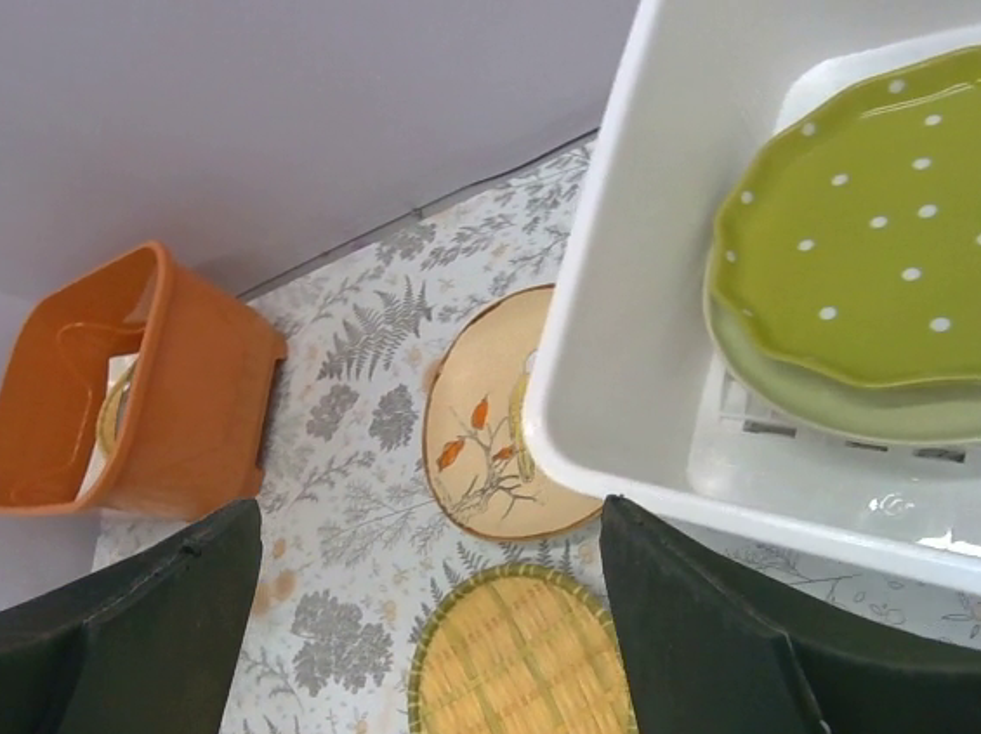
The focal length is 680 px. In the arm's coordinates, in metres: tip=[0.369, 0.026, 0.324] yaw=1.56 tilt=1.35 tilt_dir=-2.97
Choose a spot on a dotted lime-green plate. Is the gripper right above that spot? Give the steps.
Dotted lime-green plate: at (855, 243)
Going straight down, the gripper lands at: (785, 632)
Gap right in the picture ≈ 0.080 m
Gap up in the picture ≈ 0.181 m
Picture right, in the arm's axes = (cos(yaw), sin(yaw)) = (cos(1.56), sin(1.56)) = (0.011, 1.000)
Picture up, in the arm's axes = (-sin(yaw), cos(yaw)) = (-1.000, 0.011)
Move = gap right · picture right + gap up · picture up = 0.080 · (0.011, 1.000) + 0.181 · (-1.000, 0.011) = (-0.180, 0.082) m
Goal = tip + move = (0.369, 0.026) + (-0.180, 0.082) = (0.189, 0.108) m
Length of the move = √((-0.180)² + 0.082²) = 0.198 m
Lined up (within 0.02 m)? 0.198 ≥ 0.02, so no
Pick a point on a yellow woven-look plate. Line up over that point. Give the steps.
Yellow woven-look plate: at (523, 720)
Going straight down, the gripper lands at: (785, 632)
Gap right in the picture ≈ -0.173 m
Gap up in the picture ≈ -0.044 m
Picture right, in the arm's axes = (cos(yaw), sin(yaw)) = (cos(1.56), sin(1.56)) = (0.011, 1.000)
Picture up, in the arm's axes = (-sin(yaw), cos(yaw)) = (-1.000, 0.011)
Move = gap right · picture right + gap up · picture up = -0.173 · (0.011, 1.000) + (-0.044) · (-1.000, 0.011) = (0.042, -0.173) m
Goal = tip + move = (0.369, 0.026) + (0.042, -0.173) = (0.411, -0.147) m
Length of the move = √(0.042² + (-0.173)²) = 0.178 m
Lined up before the move (within 0.02 m)? 0.178 ≥ 0.02, so no
